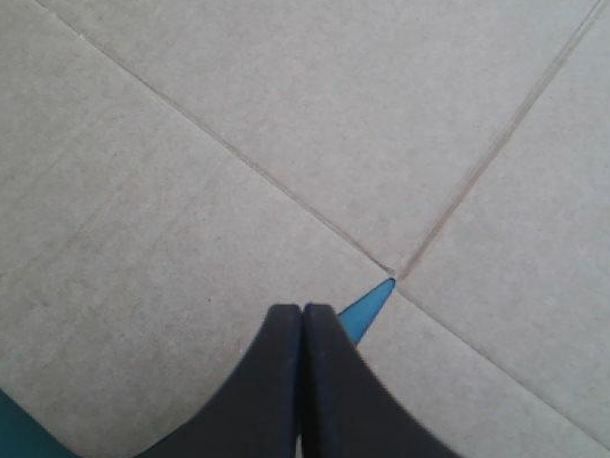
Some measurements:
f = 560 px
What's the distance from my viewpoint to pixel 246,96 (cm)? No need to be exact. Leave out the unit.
19
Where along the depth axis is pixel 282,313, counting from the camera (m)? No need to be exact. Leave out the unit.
0.11
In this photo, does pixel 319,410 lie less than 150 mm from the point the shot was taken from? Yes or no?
yes
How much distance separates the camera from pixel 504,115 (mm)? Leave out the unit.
190
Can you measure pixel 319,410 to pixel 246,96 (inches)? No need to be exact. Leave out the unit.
5
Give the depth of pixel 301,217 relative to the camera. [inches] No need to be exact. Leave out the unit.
7
